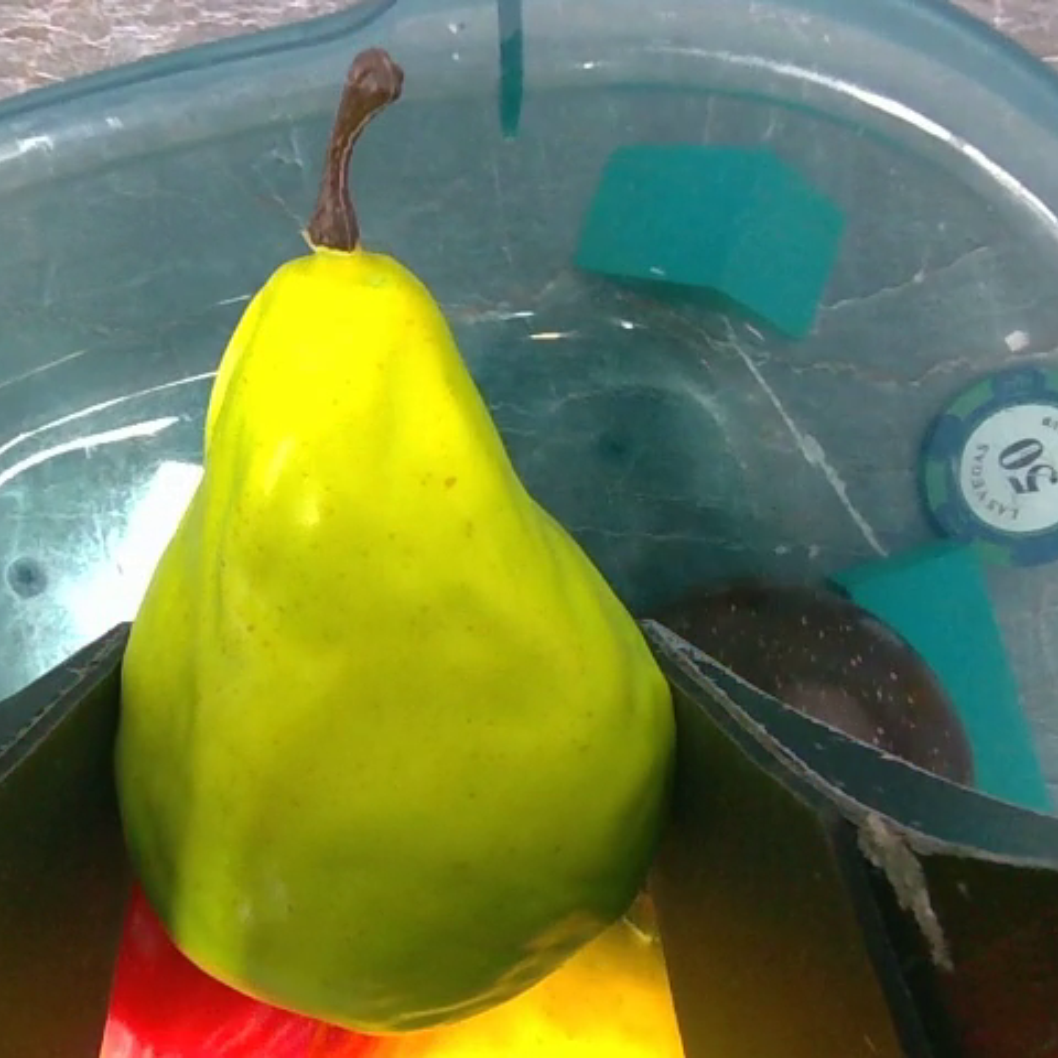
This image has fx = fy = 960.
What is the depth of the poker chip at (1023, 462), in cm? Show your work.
True size ≈ 4.0 cm
Edge pixels: (1023, 366), (1023, 565)
Size in pixels = 565 − 366 = 199 px
Distance = focal length × true size / size in pixels = 960 × 4.0 / 199 = 19.3 cm
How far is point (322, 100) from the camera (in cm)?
18.8
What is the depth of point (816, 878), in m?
0.08
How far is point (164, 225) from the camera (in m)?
0.19
